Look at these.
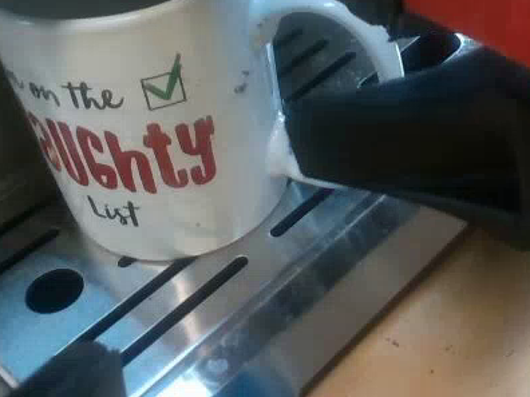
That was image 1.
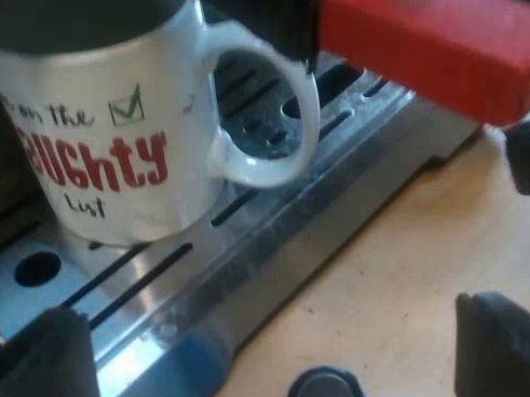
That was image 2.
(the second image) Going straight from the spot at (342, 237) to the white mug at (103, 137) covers 124 mm.
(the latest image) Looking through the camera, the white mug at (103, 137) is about 230 mm away.
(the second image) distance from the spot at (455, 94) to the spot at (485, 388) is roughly 53 mm
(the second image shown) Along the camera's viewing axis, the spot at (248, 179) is 274 mm out.
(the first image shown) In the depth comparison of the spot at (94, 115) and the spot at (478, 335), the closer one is the spot at (94, 115).
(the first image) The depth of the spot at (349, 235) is 272 mm.
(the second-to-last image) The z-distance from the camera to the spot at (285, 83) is 330 mm.
